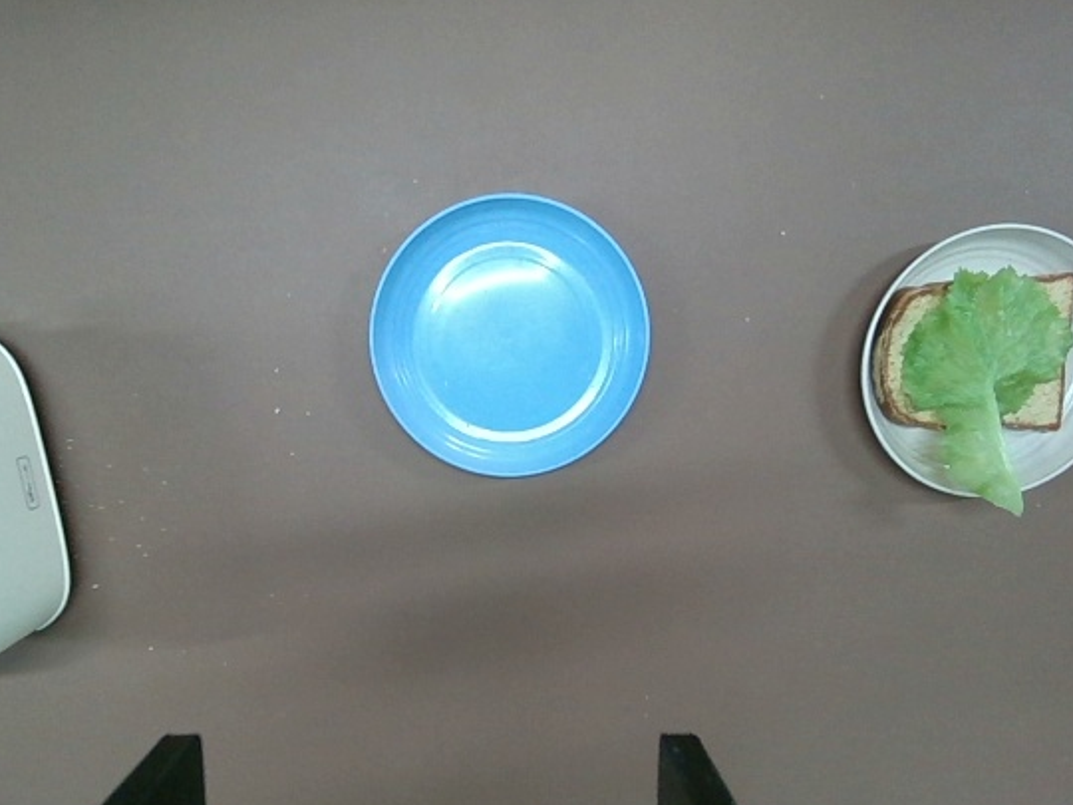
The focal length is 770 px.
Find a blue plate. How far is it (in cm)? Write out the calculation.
Pixel: (509, 315)
Endpoints: (509, 195), (509, 476)
Apparent span = 476 - 195 = 281 px
Real span ~ 19.9 cm
Distance from the camera = focal length * real span / apparent span = 770 * 19.9 / 281 = 54.5 cm
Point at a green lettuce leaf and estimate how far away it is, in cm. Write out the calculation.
Pixel: (996, 340)
Endpoints: (950, 473), (1010, 270)
Apparent span = sqrt((1010 - 950)**2 + (473 - 270)**2) = 212 px
Real span ~ 14.6 cm
Distance from the camera = focal length * real span / apparent span = 770 * 14.6 / 212 = 53.0 cm
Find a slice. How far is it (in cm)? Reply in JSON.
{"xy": [1040, 414], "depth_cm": 56.5}
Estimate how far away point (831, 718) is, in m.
0.619
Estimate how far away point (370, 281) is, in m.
0.561
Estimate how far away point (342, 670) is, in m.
0.606
